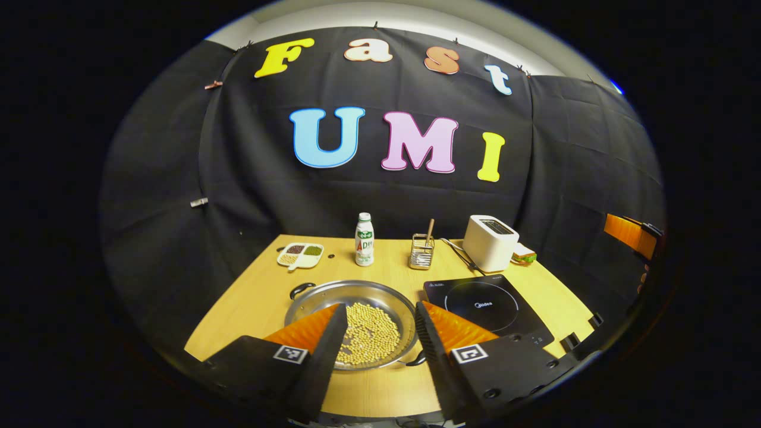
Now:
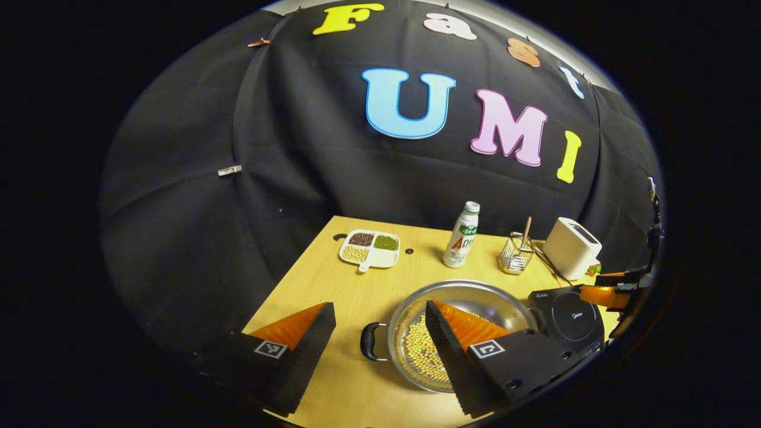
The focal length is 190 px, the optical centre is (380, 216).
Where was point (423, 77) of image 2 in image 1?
[337, 112]
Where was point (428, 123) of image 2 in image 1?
[343, 152]
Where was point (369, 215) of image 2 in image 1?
[306, 232]
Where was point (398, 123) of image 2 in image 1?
[318, 156]
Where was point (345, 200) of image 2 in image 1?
[286, 222]
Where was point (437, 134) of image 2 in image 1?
[351, 160]
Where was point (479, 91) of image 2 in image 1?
[386, 115]
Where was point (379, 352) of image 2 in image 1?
hidden
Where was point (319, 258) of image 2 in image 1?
[263, 265]
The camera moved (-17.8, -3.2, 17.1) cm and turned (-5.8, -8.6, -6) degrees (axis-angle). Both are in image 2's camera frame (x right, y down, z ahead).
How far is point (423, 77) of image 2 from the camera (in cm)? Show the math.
Match in image 1: (337, 112)
Lens distortion: too large to triangulate
Estimated depth ≈ 49.2 cm
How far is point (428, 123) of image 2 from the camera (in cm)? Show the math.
Match in image 1: (343, 152)
Lens distortion: too large to triangulate
Estimated depth ≈ 56.7 cm
